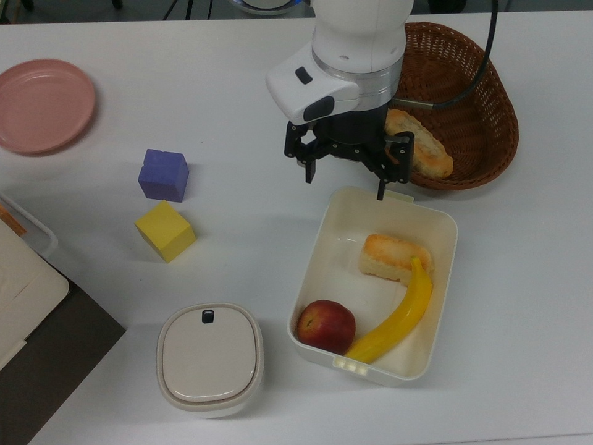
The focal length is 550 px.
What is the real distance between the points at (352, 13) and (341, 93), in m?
0.079
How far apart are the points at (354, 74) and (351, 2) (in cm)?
7.2
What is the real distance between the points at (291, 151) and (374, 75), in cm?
18.4
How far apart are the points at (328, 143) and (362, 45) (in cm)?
16.1
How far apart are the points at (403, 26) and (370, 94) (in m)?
0.067
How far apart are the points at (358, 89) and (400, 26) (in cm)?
6.5
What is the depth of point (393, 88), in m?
0.530
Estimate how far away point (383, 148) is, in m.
0.607
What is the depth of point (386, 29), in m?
0.459
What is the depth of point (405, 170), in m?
0.621
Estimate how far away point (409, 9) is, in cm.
46.3
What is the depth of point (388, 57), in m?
0.488
